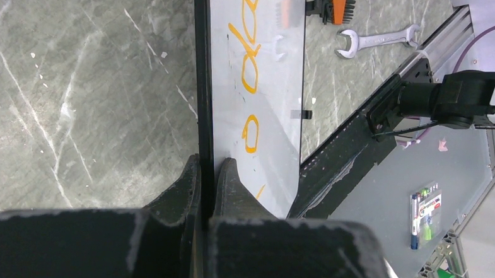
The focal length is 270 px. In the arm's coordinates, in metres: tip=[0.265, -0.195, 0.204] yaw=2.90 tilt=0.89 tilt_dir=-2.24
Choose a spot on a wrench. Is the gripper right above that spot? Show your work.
Wrench: at (358, 41)
Where the gripper would land: (148, 130)
Error right in the image: about 0.342 m
Error up in the image: about 0.136 m
Image right, in the arm's axes = (cos(yaw), sin(yaw)) = (cos(2.90), sin(2.90)) = (-0.971, 0.239)
Image up, in the arm's axes = (-sin(yaw), cos(yaw)) = (-0.239, -0.971)
Move = error right * image right + error up * image up = 0.342 * (-0.971, 0.239) + 0.136 * (-0.239, -0.971) = (-0.365, -0.050) m
New position = tip + move = (0.265, -0.195) + (-0.365, -0.050) = (-0.100, -0.245) m
Length of the move = sqrt((-0.365)^2 + (-0.050)^2) = 0.368 m
Lined up (within 0.02 m)? 0.368 >= 0.02, so no
